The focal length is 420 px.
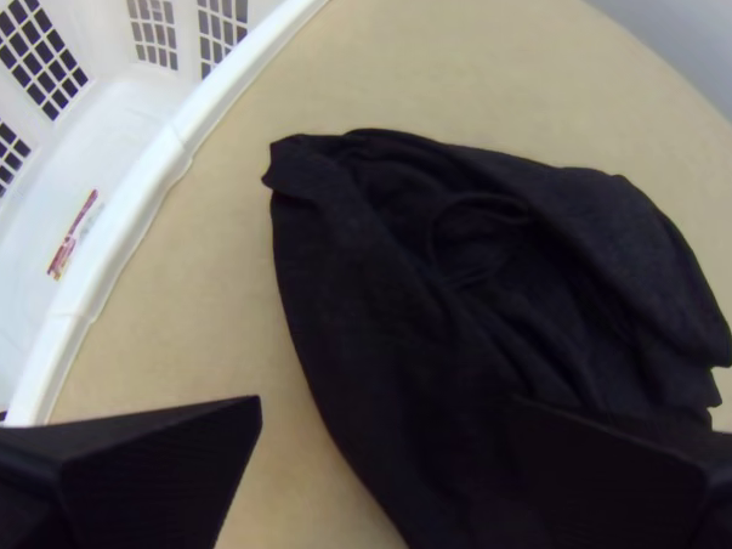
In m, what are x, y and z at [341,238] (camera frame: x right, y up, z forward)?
(-0.009, 0.013, 0.149)

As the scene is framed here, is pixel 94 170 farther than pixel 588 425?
Yes

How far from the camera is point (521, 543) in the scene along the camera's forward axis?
5.80 inches

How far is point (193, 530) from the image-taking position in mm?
68

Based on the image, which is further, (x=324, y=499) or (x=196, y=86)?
(x=196, y=86)

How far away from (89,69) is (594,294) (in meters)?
0.640

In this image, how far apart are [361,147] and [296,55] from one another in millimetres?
117

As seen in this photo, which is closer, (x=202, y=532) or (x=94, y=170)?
(x=202, y=532)

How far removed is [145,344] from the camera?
18.4 centimetres

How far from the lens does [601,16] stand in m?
0.314

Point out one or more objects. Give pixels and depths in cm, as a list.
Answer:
- red-and-white label [75, 233]: 43.1 cm

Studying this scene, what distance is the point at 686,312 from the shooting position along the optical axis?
0.615 ft

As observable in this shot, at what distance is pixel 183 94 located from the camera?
0.483 meters

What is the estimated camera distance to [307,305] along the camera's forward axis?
0.528ft

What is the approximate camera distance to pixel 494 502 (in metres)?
0.148

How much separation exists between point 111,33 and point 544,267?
0.578 meters

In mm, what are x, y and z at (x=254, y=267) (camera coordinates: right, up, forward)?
(-55, 4, 202)

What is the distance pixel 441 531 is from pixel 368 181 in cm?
15.0
